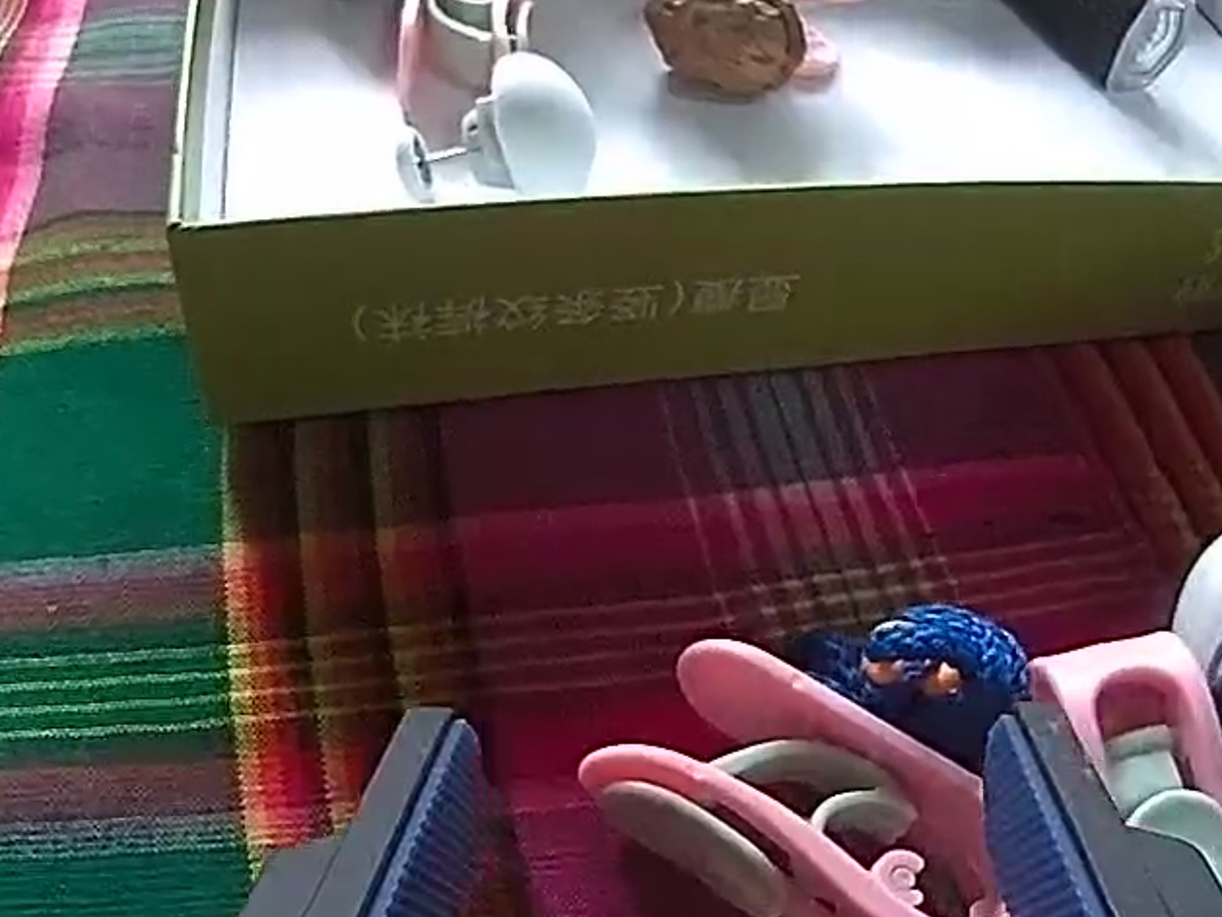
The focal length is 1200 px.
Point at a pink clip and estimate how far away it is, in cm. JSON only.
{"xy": [853, 910], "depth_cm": 11.4}
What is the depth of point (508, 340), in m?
0.156
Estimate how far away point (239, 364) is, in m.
0.145
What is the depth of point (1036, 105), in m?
0.240
